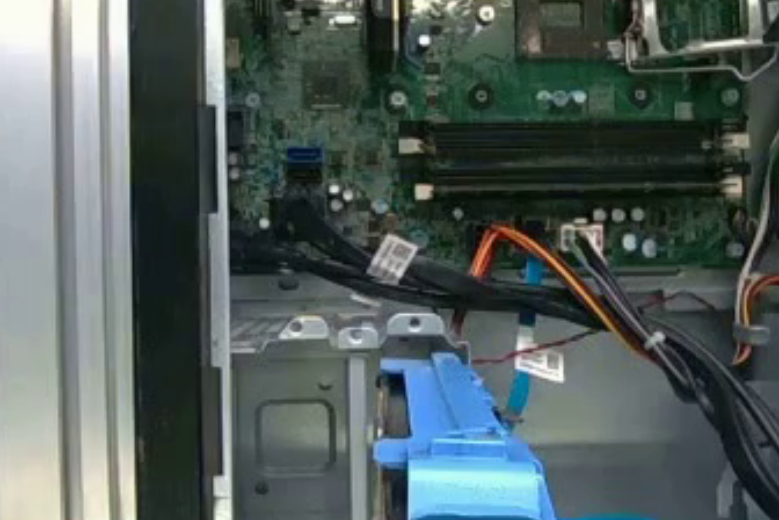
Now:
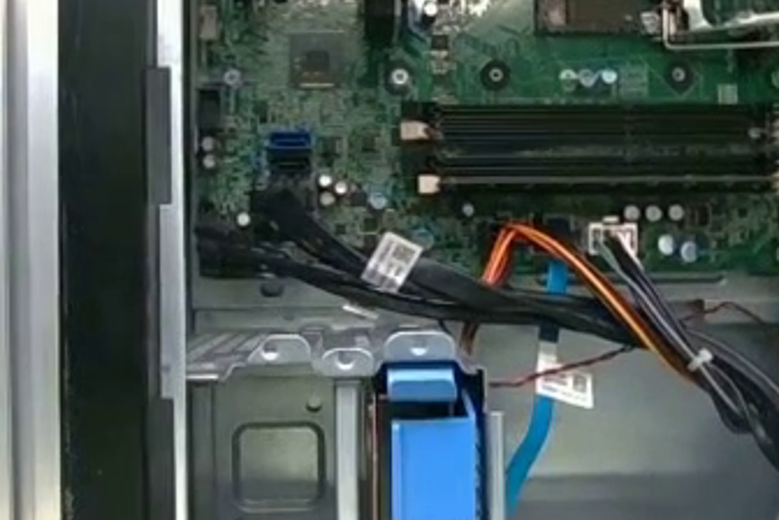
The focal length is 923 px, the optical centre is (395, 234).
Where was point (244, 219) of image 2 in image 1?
[265, 223]
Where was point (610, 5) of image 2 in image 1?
[580, 35]
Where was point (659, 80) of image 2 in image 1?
[623, 99]
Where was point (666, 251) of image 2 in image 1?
[629, 248]
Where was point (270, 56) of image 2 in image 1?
[285, 82]
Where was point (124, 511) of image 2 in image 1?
[184, 455]
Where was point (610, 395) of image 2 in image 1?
[579, 371]
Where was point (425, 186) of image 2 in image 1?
[421, 194]
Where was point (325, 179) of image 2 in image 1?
[334, 188]
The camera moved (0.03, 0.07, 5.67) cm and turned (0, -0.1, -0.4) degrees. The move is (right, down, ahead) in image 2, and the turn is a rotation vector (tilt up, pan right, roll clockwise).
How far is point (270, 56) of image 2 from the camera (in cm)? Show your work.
Match in image 1: (285, 82)
Lens distortion: small
Corrected for the turn = (285, 82) rotated by (0, 0.1, 0.4) degrees = (288, 81)
Disparity in y = 81 − 56 = 25 px
Pixels from centre = 81 − 234 = -153 px
Depth = (focal length × move down − pixels from centre × move ahead) ÷ disparity = (923 × 0.07 − (-153) × 5.67) ÷ 25 = (64.61 − (-867.51)) ÷ 25 = 932.12 ÷ 25 = 37.3 cm
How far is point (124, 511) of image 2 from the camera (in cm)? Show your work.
Match in image 1: (184, 455)
Lens distortion: small
Corrected for the turn = (184, 455) rotated by (0, 0.1, 0.4) degrees = (184, 453)
Disparity in x = 184 − 124 = 60 px
Pixels from centre = 184 − 395 = -211 px
Depth = (focal length × move right − pixels from centre × move ahead) ÷ disparity = (923 × 0.03 − (-211) × 5.67) ÷ 60 = (27.69 − (-1196.37)) ÷ 60 = 1224.06 ÷ 60 = 20.4 cm
